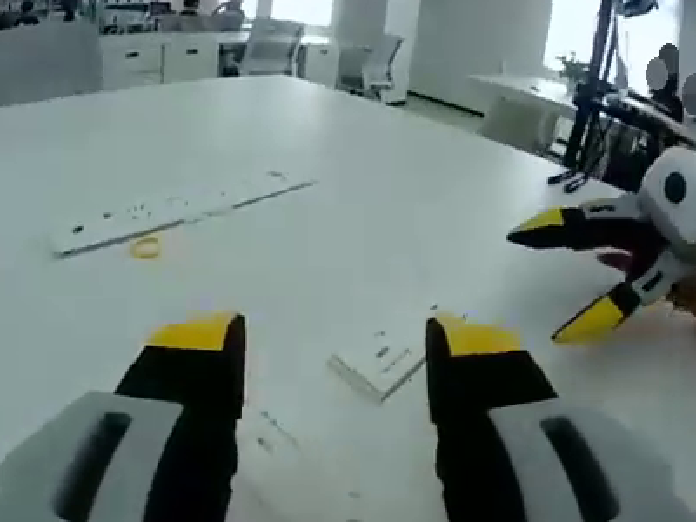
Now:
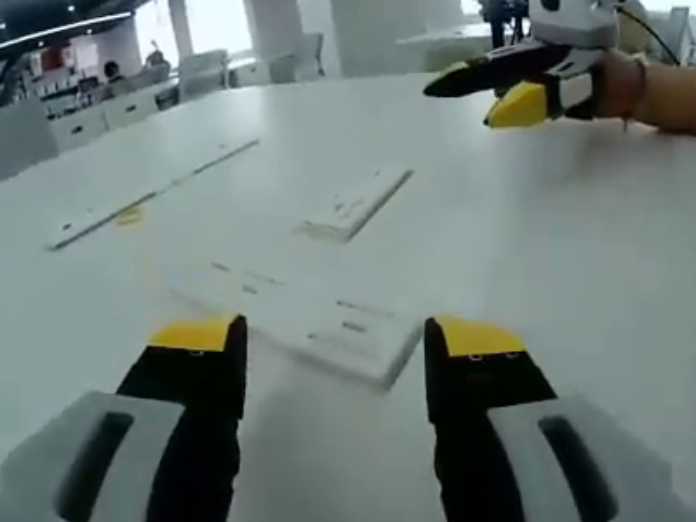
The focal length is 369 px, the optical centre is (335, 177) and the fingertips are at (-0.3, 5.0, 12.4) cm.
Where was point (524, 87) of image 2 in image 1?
[607, 307]
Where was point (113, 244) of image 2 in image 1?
[126, 272]
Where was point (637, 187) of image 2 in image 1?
[658, 384]
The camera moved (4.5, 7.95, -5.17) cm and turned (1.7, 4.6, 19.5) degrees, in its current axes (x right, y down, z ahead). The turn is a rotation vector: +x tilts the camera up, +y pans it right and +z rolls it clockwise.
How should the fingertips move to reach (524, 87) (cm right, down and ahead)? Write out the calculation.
In image 1: (607, 307)
Lens distortion: too large to triangulate
Depth ~ 23.2 cm
Right of the camera ~ 13.4 cm
Down from the camera ~ -6.4 cm
From the fingertips = (right, down, depth) - fingertips = (13.4, -6.4, 23.2) - (-0.3, 5.0, 12.4) = (13.7, -11.4, 10.8) cm
Between the fingers? no
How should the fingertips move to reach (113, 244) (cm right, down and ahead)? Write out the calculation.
In image 1: (126, 272)
Lens distortion: too large to triangulate
Depth ~ 27.0 cm
Right of the camera ~ -18.9 cm
Down from the camera ~ 5.7 cm
From the fingertips = (right, down, depth) - fingertips = (-18.9, 5.7, 27.0) - (-0.3, 5.0, 12.4) = (-18.6, 0.7, 14.6) cm
Between the fingers? no
